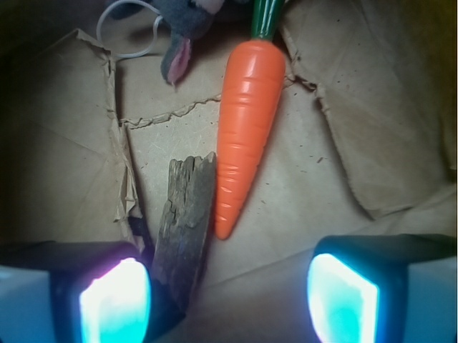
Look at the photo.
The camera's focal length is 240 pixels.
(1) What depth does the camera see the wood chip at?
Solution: Approximately 10.8 centimeters.
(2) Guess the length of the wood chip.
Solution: Approximately 6.6 centimeters.
